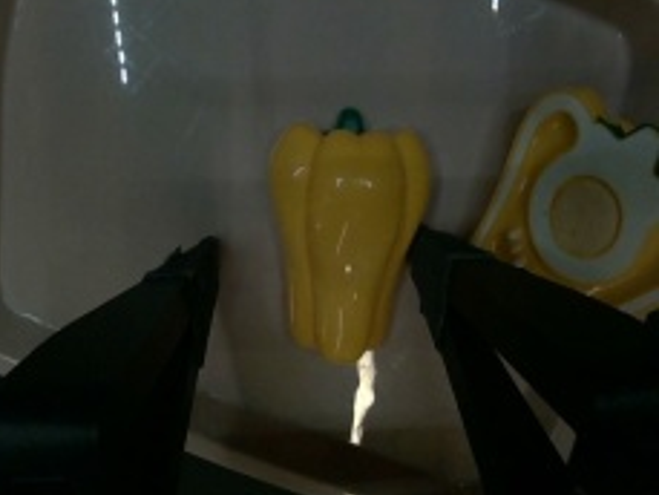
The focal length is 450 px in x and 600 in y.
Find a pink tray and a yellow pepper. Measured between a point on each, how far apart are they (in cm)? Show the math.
Pink tray: at (182, 90), depth ≈ 15.6 cm
Yellow pepper: at (349, 228), depth ≈ 14.0 cm
Gap across the image ≈ 6.6 cm
Depth gap = 15.6 − 14.0 = 1.6 cm
Distance = √(gap across the image² + depth gap²) = √(6.6² + 1.6²) = 6.8 cm
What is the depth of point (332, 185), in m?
0.14
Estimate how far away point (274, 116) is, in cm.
15.5
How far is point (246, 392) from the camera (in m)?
0.17
